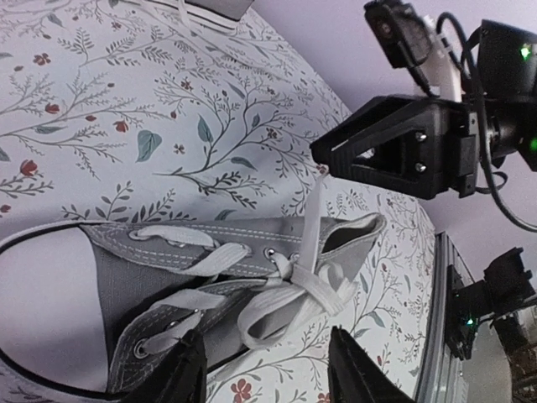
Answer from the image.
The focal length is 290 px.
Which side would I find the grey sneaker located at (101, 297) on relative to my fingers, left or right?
left
